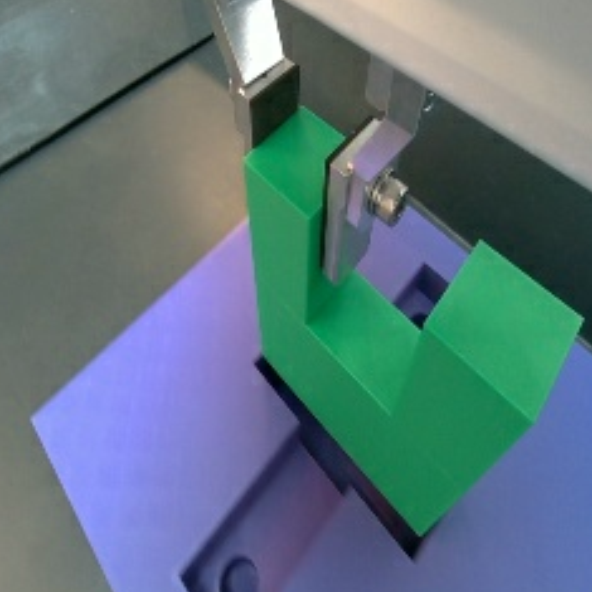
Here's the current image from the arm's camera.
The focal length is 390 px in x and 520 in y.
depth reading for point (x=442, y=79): 72 mm.
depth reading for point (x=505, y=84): 64 mm.
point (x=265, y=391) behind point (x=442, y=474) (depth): 67 mm.
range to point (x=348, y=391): 159 mm.
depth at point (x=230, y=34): 122 mm.
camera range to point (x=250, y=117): 131 mm.
